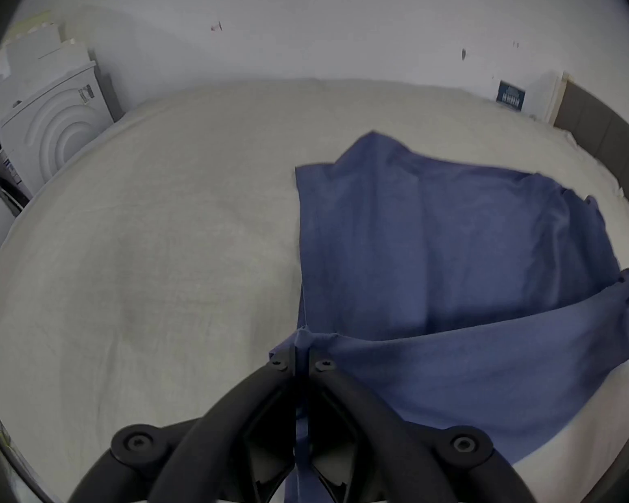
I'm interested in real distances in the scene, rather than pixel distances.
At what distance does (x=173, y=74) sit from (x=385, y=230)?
112.8 centimetres

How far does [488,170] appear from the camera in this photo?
0.930 feet

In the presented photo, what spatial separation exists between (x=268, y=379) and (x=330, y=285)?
0.11 metres

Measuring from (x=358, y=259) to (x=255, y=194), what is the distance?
5.54 inches

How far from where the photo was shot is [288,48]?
649mm

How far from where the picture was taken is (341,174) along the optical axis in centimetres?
24.3

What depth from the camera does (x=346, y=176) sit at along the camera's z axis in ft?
0.78

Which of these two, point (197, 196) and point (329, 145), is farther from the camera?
point (329, 145)

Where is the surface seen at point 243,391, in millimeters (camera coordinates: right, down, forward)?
(-25, 50, 69)

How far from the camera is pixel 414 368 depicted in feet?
0.41

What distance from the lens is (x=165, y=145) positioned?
35.8cm

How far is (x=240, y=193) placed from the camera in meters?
0.25

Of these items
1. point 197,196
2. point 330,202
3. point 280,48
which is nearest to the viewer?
point 330,202

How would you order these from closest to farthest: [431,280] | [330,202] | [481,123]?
[431,280] → [330,202] → [481,123]

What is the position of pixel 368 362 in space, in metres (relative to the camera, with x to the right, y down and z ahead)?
(0.033, 0.067, 0.127)

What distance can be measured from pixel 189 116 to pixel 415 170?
530mm

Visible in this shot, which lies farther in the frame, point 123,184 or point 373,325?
point 123,184

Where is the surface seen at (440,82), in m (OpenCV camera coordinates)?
(0.536, -0.698, 0.698)

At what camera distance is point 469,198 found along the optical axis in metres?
0.24

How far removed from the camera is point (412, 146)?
0.32 m

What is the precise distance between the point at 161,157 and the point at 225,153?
0.14 metres

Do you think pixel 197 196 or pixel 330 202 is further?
pixel 197 196

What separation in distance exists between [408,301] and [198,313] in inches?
6.53
